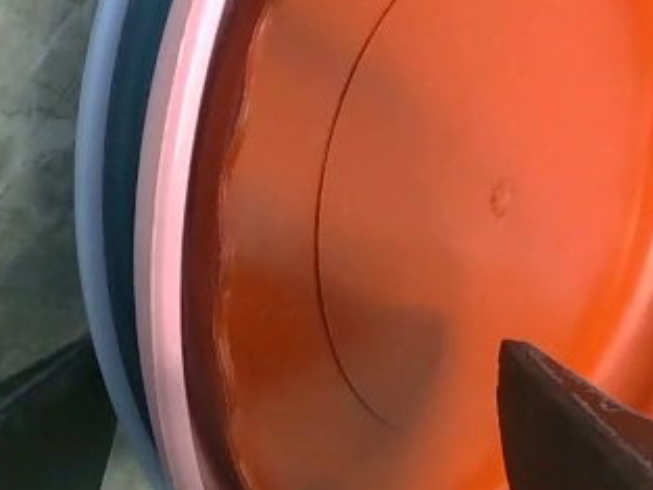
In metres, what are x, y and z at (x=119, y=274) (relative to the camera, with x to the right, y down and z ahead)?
(-0.027, 0.004, 0.107)

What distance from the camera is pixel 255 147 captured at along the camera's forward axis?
121 millimetres

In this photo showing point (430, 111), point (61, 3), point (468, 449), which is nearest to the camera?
point (61, 3)

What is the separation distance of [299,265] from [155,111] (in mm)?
53

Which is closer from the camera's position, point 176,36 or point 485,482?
point 176,36

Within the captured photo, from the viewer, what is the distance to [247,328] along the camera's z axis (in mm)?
127

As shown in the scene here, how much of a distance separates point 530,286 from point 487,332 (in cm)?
2.0

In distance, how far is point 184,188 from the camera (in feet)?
0.298

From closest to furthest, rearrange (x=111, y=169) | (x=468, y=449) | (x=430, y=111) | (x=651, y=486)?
(x=651, y=486), (x=111, y=169), (x=430, y=111), (x=468, y=449)

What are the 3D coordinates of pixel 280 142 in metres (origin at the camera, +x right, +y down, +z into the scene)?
(-0.007, -0.016, 0.125)

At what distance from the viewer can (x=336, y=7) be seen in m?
0.132

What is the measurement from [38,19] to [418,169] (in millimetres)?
71

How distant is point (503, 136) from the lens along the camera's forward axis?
171mm

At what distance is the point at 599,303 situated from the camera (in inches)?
8.55

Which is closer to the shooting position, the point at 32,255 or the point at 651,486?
the point at 651,486

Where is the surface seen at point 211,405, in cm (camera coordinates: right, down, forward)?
(-1.5, 2.1, 10.7)

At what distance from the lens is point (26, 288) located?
138 mm

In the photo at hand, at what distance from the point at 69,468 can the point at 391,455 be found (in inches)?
2.63

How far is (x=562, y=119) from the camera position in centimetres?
18.7

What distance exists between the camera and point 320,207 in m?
0.137

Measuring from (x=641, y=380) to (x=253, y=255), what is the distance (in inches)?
5.57

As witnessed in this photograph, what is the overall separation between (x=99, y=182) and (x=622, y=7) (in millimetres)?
140

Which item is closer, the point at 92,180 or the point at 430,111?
the point at 92,180
